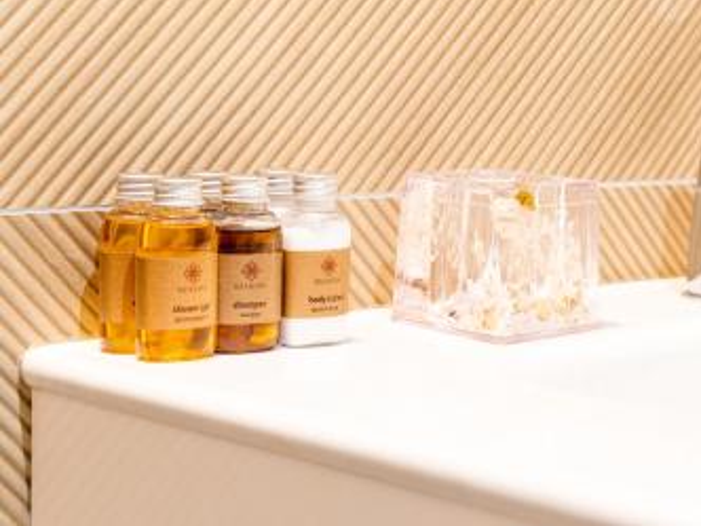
[INFO] range the glass container at [497, 254] to the shampoo bottle at [248, 269]: 14.4 cm
[INFO] the spot at [307, 140]–the small amber bottle at [176, 275] distance: 16.2 cm
[INFO] depth at the small amber bottle at [176, 275]: 91.0 cm
